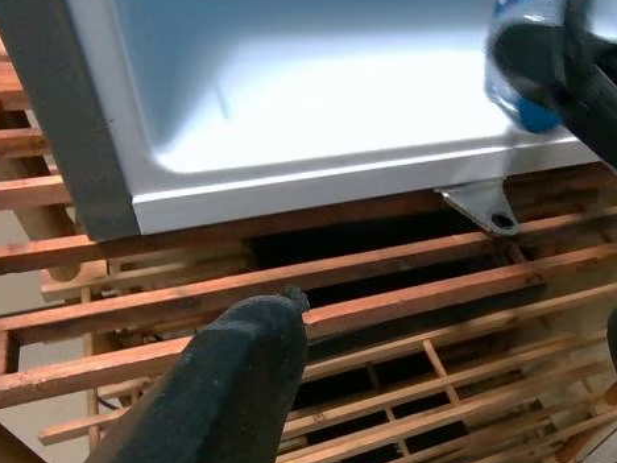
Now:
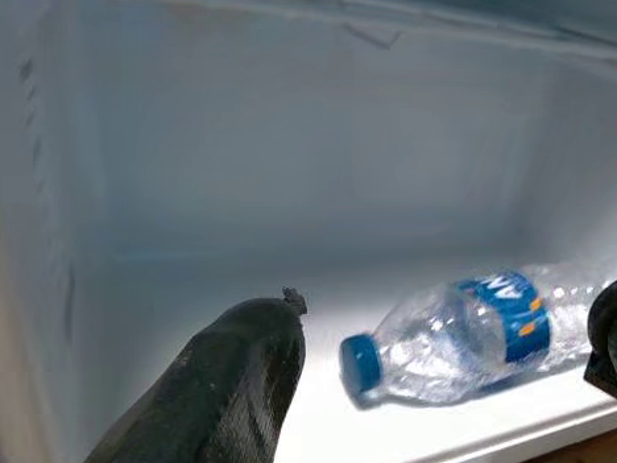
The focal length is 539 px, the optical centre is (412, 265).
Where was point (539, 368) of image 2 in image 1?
hidden
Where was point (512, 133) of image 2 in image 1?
out of view
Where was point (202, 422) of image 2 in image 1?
on the gripper
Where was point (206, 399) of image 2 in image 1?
on the gripper
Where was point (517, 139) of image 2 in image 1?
out of view
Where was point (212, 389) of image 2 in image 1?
on the gripper
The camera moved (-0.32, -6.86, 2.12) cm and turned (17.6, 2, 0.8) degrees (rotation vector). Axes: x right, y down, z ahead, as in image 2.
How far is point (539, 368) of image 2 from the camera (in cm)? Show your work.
Same point in image 1: hidden, so can't triangulate
Depth ≈ 32.9 cm
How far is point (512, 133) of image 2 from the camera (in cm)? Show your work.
Same point in image 1: out of view, so can't triangulate
Depth ≈ 43.0 cm
